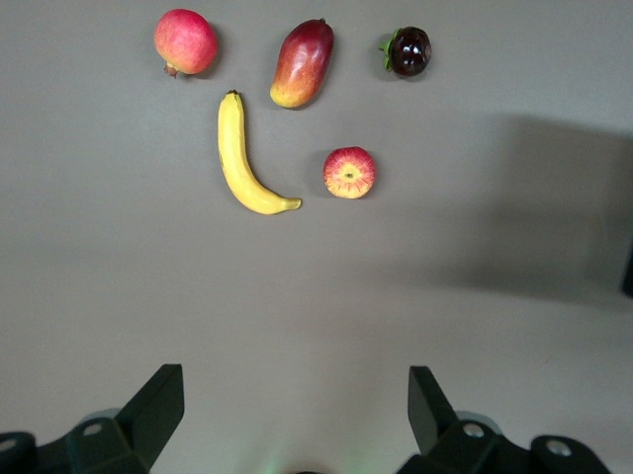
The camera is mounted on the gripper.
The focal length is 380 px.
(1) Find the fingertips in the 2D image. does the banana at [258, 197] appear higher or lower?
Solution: In the 2D image, the banana at [258, 197] appears higher than the fingertips.
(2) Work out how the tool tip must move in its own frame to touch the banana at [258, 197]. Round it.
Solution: You'd move 0.08 meters left, 0.09 meters up and 0.41 meters forward.
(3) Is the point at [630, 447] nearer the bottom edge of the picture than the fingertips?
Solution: Yes.
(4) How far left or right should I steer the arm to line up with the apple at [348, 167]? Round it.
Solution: It's 0.05 meters right.
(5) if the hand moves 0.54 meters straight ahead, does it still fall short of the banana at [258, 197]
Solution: No
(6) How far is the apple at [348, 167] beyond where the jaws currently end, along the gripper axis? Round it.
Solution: About 0.37 meters, forward only.
